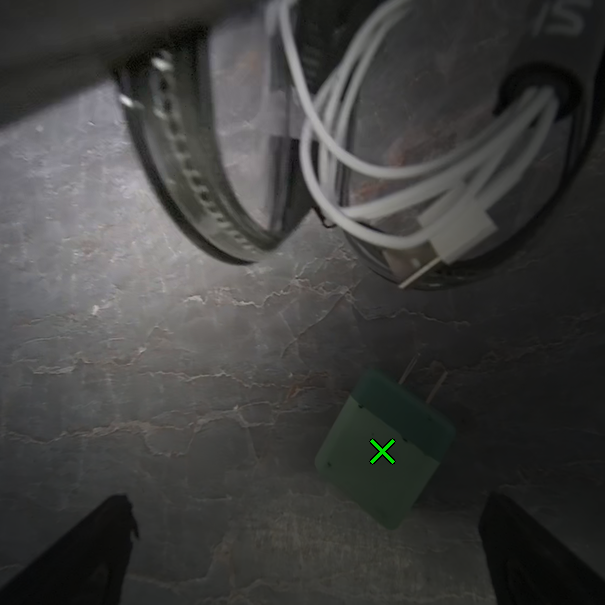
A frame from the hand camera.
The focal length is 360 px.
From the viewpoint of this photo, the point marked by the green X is 5.7in away.
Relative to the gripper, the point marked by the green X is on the right.
